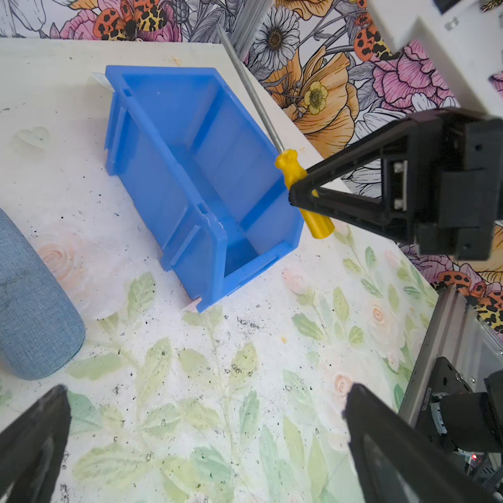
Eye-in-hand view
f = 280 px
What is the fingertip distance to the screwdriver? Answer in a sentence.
The fingertips are 159 millimetres from the screwdriver.
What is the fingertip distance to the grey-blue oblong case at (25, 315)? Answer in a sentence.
The fingertips are 189 millimetres from the grey-blue oblong case.
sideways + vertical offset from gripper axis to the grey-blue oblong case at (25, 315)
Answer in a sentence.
Aligning the claw with the grey-blue oblong case at (25, 315) in the gripper's own frame takes 141 millimetres left and 57 millimetres down.
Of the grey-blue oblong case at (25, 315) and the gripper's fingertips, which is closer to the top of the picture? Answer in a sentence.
The grey-blue oblong case at (25, 315) is nearer the top of the picture than the gripper's fingertips.
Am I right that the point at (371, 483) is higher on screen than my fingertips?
No.
